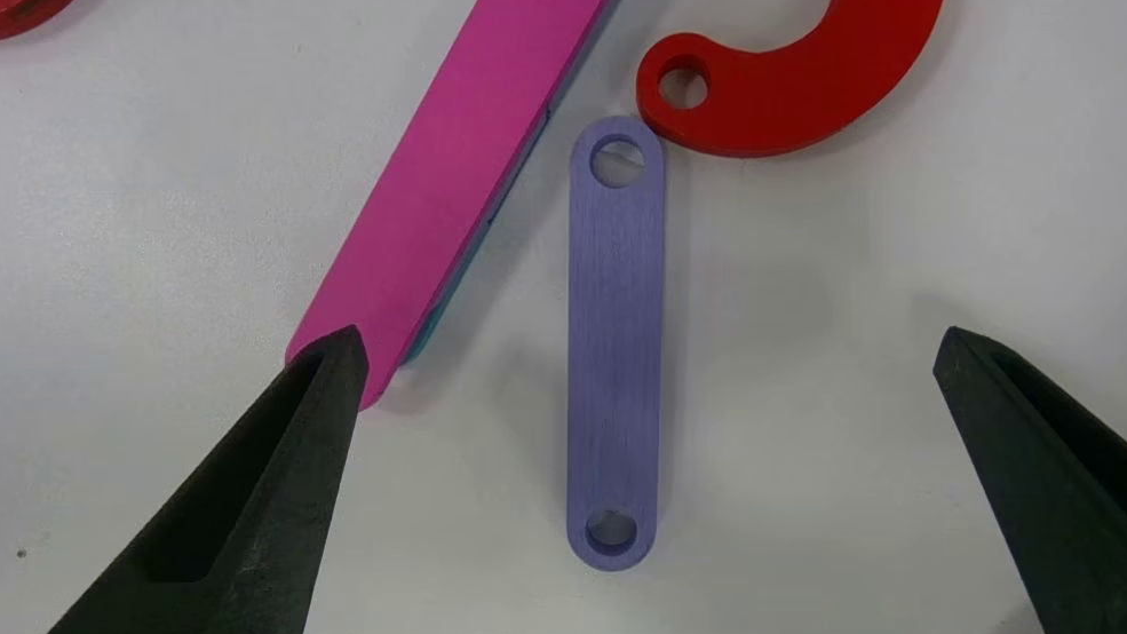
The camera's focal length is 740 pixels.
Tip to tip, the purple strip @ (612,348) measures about 9 centimetres.
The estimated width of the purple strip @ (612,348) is 2 centimetres.
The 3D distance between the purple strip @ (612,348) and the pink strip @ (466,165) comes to 4 centimetres.
